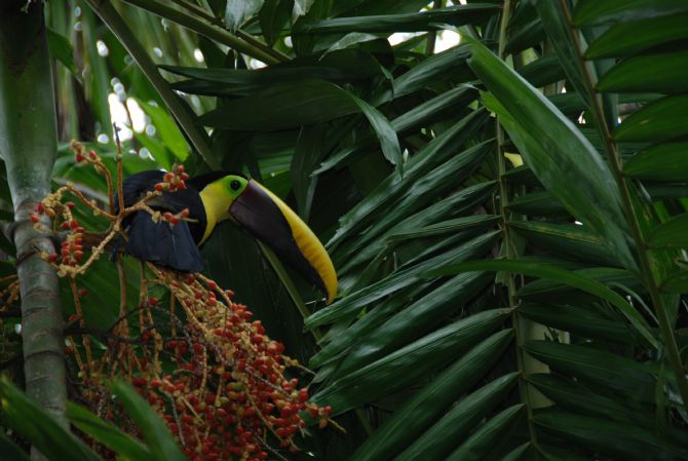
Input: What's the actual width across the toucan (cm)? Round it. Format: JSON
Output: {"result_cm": 14}
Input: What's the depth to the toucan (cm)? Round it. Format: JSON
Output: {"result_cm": 209}
